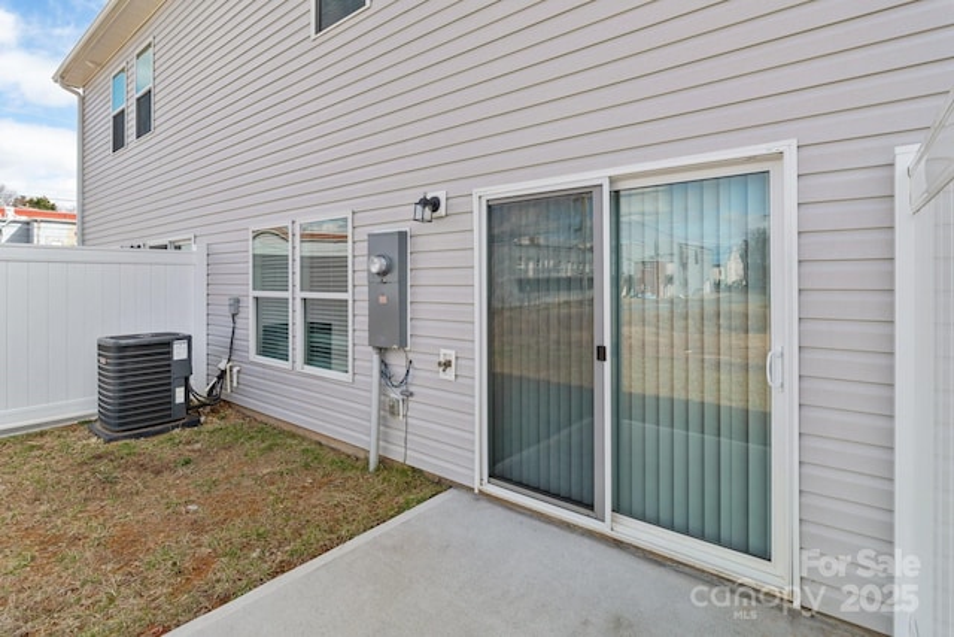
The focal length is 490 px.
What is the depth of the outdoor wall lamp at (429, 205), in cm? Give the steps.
Edges: (413, 207), (446, 207)
True size ≈ 24.2 cm
Size in pixels = 446 - 413 = 33 px
Depth = focal length * true size / size in pixels = 490 * 24.2 / 33 = 359.3 cm
